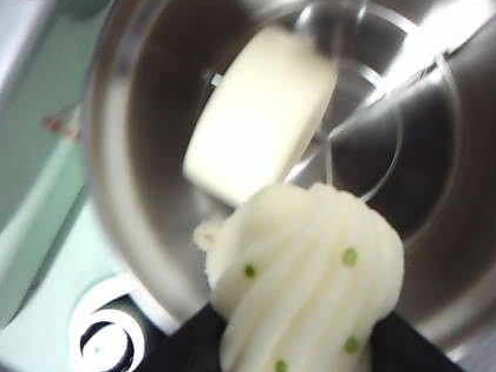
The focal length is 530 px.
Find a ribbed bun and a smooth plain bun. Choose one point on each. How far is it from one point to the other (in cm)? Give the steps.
Ribbed bun: at (306, 310), depth ~ 10.2 cm
Smooth plain bun: at (259, 115), depth ~ 17.8 cm
Difference in the image plane ~ 4.9 cm
Depth difference = 17.8 - 10.2 = 7.6 cm
Total distance = sqrt(difference in the image plane**2 + depth difference**2) = sqrt(4.9**2 + 7.6**2) = 9.0 cm
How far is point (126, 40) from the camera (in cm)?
16.5
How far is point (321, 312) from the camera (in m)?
0.102
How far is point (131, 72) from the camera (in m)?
0.170
